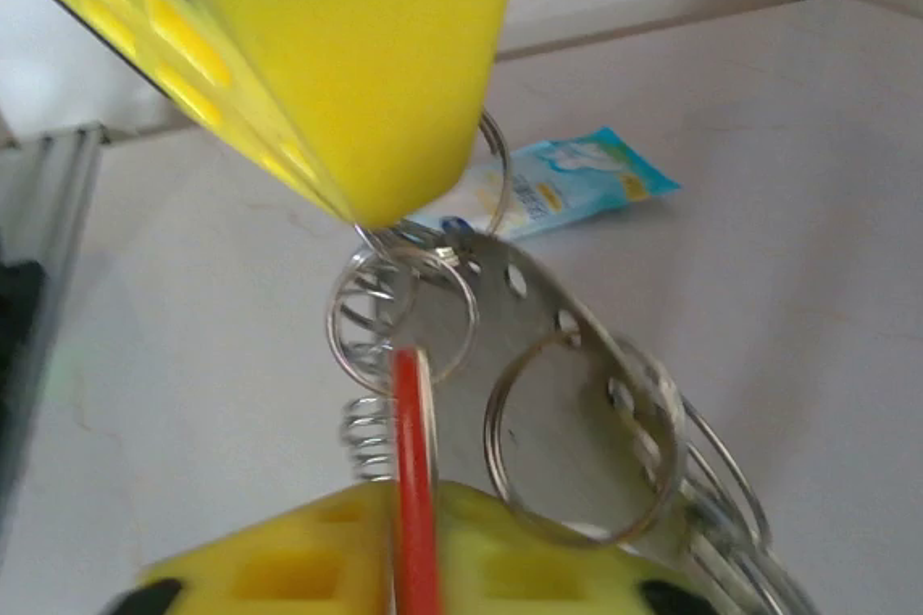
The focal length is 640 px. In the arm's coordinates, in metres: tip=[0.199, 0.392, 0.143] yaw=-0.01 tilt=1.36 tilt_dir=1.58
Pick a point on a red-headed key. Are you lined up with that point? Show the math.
Red-headed key: pixel (410, 546)
Going straight down, the gripper lands at: (412, 512)
Offset right in the image ≈ 0.002 m
Offset up in the image ≈ -0.016 m
Image right, in the arm's axes = (cos(yaw), sin(yaw)) = (cos(-0.01), sin(-0.01)) = (1.000, -0.010)
Image up, in the arm's axes = (-sin(yaw), cos(yaw)) = (0.010, 1.000)
Move = offset right × image right + offset up × image up = 0.002 × (1.000, -0.010) + (-0.016) × (0.010, 1.000) = (0.002, -0.016) m
Target = tip + move = (0.199, 0.392) + (0.002, -0.016) = (0.201, 0.376) m
Distance to move = √(0.002² + (-0.016)²) = 0.016 m
Lined up (within 0.02 m)? 0.016 < 0.02, so yes
